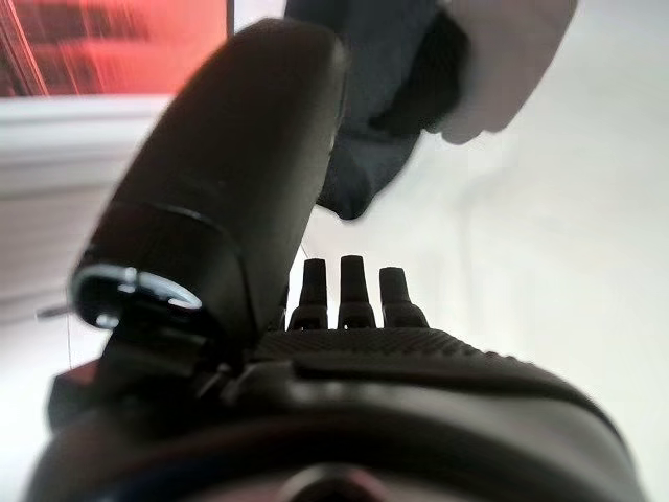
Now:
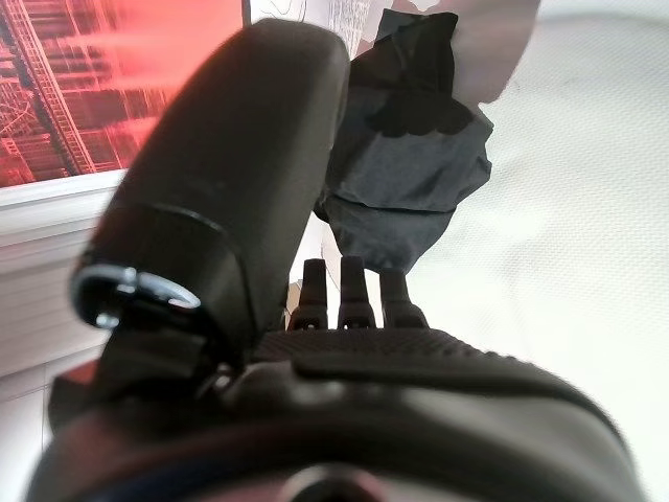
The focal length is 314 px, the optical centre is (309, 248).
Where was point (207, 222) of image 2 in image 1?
on the gripper
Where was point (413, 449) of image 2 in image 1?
on the gripper
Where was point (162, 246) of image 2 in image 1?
on the gripper
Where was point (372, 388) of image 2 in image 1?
on the gripper
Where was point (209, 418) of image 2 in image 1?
on the gripper
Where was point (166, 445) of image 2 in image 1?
on the gripper
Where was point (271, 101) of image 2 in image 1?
on the gripper
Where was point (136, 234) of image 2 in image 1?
on the gripper
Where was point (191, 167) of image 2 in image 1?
on the gripper
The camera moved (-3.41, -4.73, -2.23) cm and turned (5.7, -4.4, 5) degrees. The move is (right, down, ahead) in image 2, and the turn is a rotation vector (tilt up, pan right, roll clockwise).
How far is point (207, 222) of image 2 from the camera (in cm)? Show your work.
Match in image 1: it moves with the camera, so can't triangulate
Depth by eye ≈ 5.4 cm
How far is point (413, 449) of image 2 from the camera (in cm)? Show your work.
Match in image 1: it moves with the camera, so can't triangulate
Depth by eye ≈ 5.1 cm
